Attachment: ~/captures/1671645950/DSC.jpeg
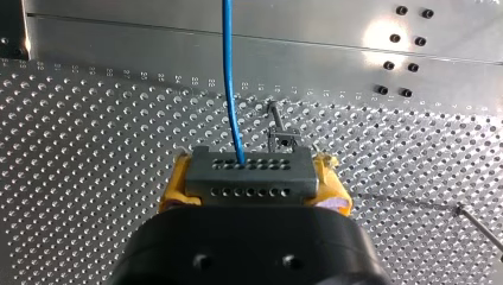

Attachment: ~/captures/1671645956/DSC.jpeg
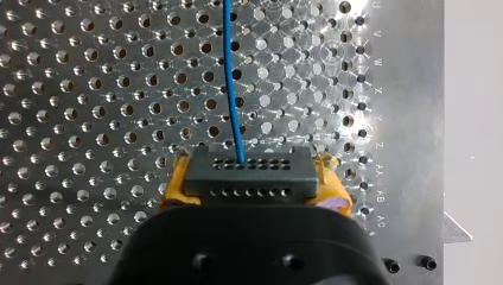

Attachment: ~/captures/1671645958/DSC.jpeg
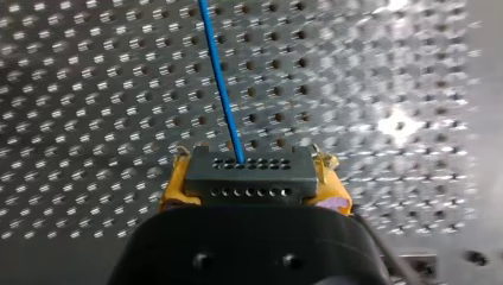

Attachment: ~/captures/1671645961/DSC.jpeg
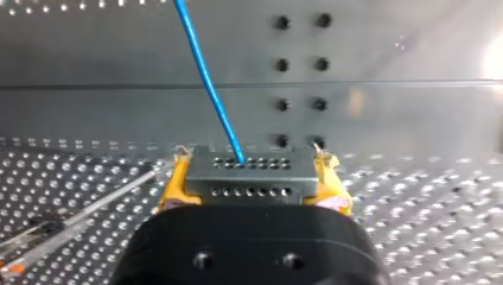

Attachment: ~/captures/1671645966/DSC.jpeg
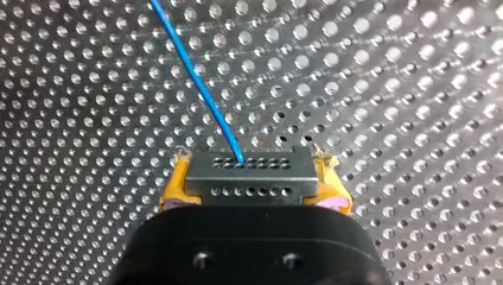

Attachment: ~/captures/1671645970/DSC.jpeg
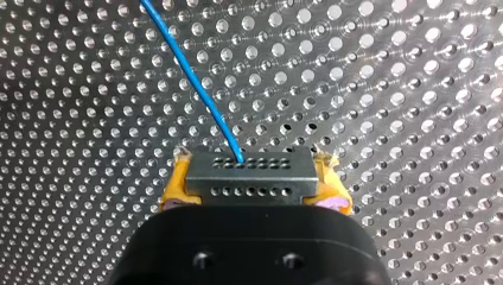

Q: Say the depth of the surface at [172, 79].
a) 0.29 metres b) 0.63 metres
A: a
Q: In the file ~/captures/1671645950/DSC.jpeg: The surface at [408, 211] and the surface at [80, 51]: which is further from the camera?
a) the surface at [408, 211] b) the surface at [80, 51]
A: a
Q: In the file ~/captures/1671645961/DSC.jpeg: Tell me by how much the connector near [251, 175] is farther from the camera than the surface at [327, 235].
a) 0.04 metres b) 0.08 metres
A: a
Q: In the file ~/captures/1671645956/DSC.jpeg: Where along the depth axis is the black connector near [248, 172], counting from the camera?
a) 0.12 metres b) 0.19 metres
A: a
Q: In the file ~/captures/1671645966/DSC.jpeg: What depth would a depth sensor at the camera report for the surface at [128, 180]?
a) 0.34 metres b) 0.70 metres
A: a
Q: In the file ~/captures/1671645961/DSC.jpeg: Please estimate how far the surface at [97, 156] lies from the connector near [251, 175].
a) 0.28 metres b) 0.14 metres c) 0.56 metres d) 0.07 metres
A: a
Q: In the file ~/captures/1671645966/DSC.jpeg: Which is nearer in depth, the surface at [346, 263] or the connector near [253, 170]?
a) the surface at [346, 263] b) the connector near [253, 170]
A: a
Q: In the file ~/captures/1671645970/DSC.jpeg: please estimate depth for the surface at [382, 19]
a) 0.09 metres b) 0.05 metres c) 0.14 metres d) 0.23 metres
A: d
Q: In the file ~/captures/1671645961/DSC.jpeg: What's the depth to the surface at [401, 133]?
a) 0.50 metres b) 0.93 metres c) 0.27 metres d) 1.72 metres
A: c
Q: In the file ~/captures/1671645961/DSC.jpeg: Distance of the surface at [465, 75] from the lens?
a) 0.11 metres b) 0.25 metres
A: b
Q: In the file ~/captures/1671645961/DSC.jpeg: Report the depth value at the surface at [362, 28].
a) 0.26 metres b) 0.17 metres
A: a
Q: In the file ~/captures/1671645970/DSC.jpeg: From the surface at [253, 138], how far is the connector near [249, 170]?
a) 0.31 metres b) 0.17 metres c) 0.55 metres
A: b
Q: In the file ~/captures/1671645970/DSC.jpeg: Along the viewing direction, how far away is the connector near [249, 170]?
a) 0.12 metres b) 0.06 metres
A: a
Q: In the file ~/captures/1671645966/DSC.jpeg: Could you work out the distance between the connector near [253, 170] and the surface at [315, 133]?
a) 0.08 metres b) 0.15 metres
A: b
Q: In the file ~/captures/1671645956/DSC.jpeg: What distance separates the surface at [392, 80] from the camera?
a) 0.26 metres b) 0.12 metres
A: a
